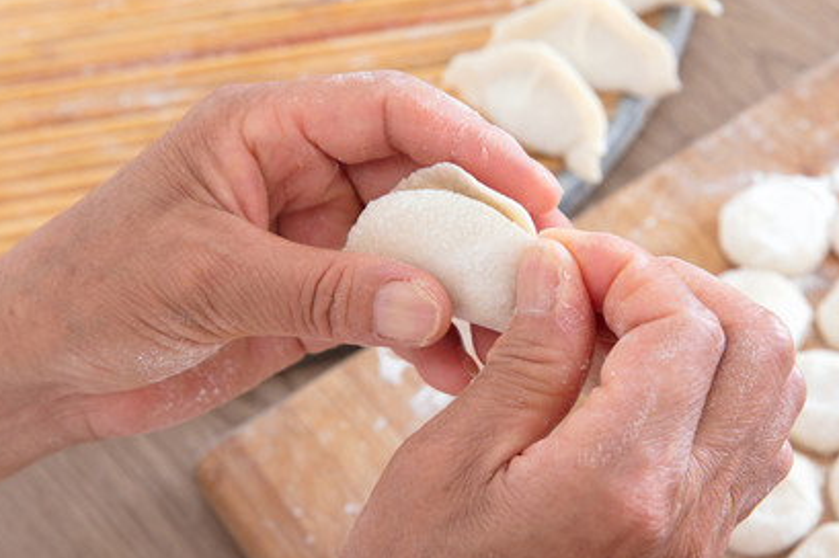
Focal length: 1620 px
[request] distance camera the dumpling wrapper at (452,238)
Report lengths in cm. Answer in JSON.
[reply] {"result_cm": 45}
